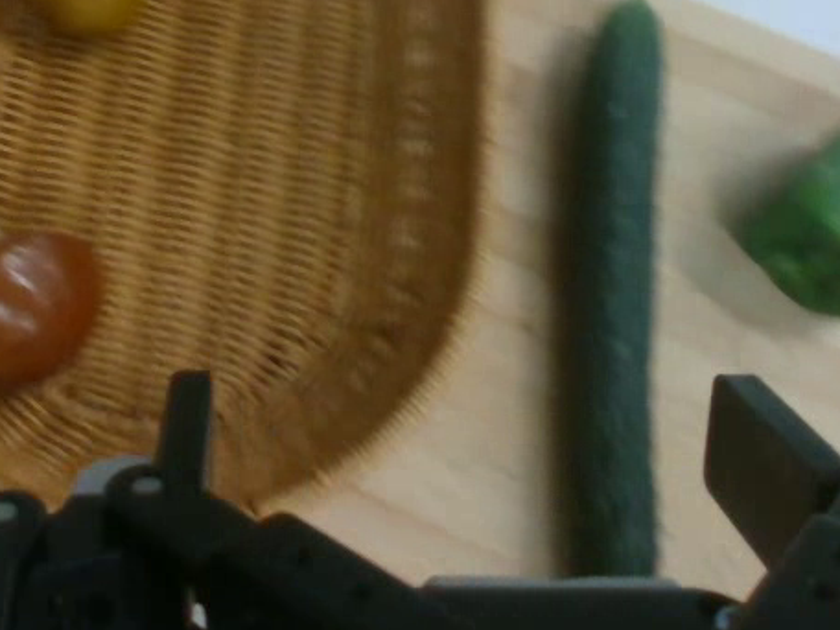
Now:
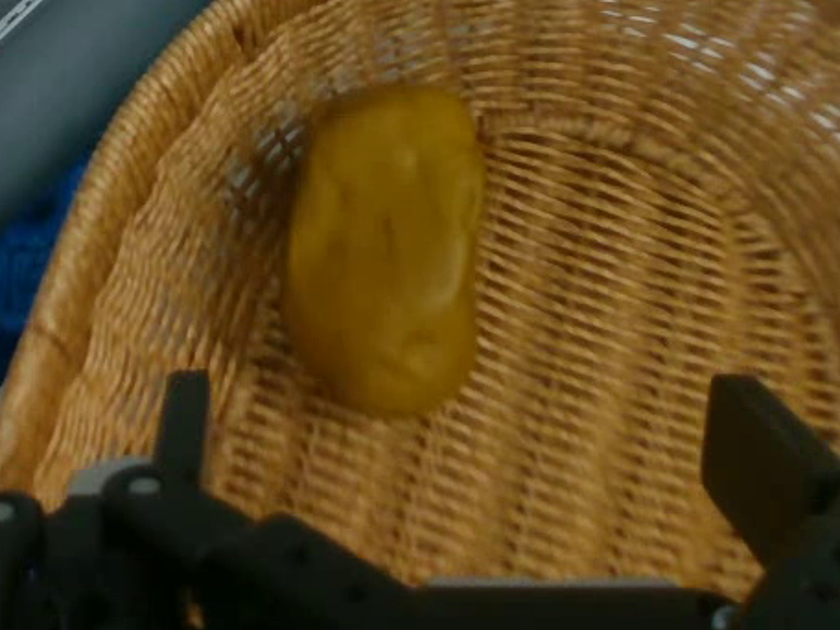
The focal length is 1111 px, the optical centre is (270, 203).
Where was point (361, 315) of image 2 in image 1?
out of view
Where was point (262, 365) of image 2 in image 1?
[17, 34]
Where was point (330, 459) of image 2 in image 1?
[63, 79]
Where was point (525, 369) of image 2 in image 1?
[180, 15]
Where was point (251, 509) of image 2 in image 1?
[17, 113]
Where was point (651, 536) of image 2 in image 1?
[261, 95]
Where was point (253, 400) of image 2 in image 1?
[15, 55]
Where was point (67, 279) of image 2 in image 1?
out of view
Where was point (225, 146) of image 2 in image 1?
out of view
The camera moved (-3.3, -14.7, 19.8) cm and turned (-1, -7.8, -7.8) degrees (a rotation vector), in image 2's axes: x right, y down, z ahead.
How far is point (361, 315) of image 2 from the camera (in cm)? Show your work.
In image 1: out of view, so can't triangulate
Depth by eye ≈ 29.0 cm
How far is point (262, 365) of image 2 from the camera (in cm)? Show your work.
In image 1: (17, 34)
Lens distortion: small
Corrected for the turn = (17, 34) rotated by (1, 7.8, 7.8) degrees = (197, -4)
Parallax in y = -4 − 365 = -369 px
Pixels from centre = -4 − 203 = -207 px
Depth = (focal length × move down − pixels from centre × move ahead) / parallax = (1111 × (-14.7) − (-207) × 19.8) / (-369) = (-16331.7 − (-4098.6)) / (-369) = -12233.1 / (-369) = 33.2 cm
